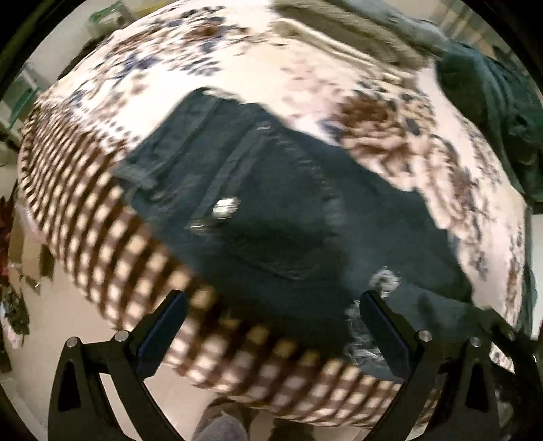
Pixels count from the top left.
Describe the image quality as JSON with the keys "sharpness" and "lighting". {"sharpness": "somewhat blurry", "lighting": "bright enough to see clearly"}
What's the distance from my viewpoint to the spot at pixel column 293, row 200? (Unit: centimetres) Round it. 19
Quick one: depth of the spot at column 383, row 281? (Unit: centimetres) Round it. 20
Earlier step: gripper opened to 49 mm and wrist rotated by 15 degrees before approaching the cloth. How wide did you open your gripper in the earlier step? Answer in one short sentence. I opened my gripper to 49 mm.
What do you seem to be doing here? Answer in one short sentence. I seem to be handling or folding a dark pair of shorts on a bed.
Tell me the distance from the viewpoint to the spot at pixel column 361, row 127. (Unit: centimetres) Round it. 27
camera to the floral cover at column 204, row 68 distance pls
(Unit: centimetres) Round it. 25
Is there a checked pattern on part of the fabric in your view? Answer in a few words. Yes, brown and white checks.
